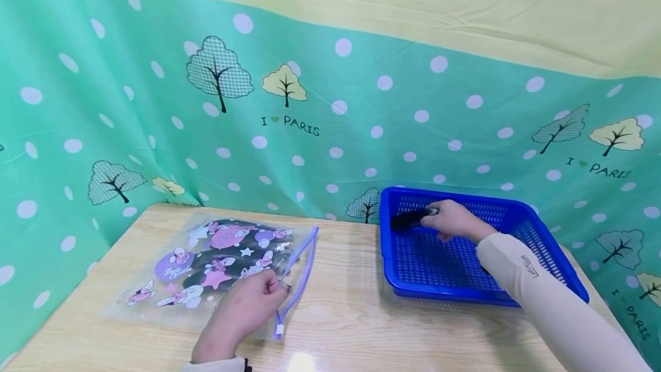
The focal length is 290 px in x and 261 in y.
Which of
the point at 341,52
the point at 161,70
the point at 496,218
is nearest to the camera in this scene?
the point at 341,52

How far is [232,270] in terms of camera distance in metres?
0.52

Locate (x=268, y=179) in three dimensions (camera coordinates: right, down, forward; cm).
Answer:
(-12.5, -1.5, 59.4)

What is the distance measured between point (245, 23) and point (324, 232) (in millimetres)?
460

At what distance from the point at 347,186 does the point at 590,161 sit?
482mm

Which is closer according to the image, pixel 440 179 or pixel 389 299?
pixel 389 299

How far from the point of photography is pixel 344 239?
64.7 cm

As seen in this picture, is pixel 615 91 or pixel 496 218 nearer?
pixel 615 91

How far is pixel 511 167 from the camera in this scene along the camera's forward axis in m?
0.57

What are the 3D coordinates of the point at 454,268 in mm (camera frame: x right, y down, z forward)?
(262, 192, 591)

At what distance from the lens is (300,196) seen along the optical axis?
2.122ft

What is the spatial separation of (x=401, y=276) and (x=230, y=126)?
0.45 meters

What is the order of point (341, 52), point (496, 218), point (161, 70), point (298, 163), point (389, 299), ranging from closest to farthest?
point (341, 52), point (161, 70), point (389, 299), point (298, 163), point (496, 218)

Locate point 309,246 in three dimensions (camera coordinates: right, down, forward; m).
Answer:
(-0.041, 0.136, 0.590)

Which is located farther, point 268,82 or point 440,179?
point 440,179

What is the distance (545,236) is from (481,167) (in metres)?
0.20

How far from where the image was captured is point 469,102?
46.8 centimetres

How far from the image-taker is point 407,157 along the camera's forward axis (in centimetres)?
57.6

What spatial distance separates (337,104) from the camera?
47.6 centimetres

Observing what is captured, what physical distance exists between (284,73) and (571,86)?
46.0cm

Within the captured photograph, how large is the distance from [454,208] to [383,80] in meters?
0.28

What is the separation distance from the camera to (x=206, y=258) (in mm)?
541

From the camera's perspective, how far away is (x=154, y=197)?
68.3 centimetres
